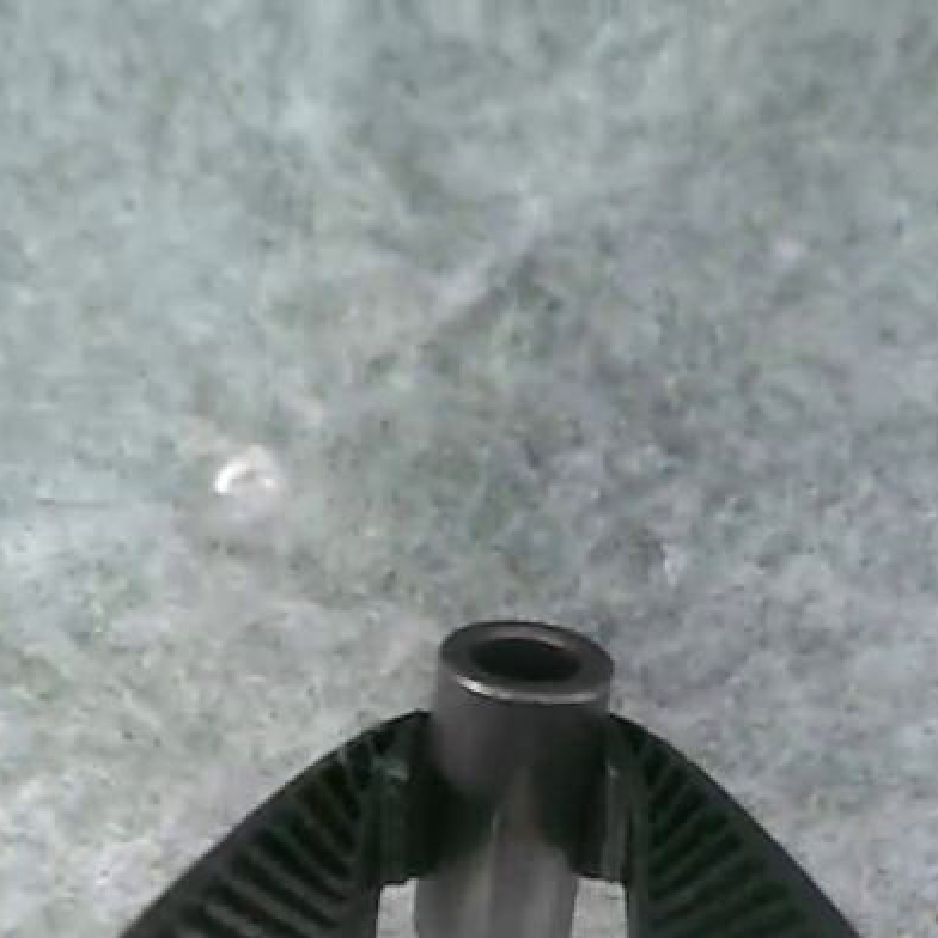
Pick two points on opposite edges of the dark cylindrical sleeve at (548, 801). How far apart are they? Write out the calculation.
Physical size ≈ 1.8 cm
Edges: (448, 793), (607, 806)
Size in the image = √((607 − 448)² + (806 − 793)²) = 160 px
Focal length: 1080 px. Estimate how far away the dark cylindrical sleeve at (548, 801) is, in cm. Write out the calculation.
Depth = focal length × physical size / size in the image = 1080 × 1.8 / 160 = 12.2 cm
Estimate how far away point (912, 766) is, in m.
0.135
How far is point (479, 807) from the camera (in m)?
0.112
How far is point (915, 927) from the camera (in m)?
0.143
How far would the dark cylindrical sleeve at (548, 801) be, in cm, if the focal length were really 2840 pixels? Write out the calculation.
Depth = focal length × physical size / size in the image = 2840 × 1.8 / 160 = 31.9 cm
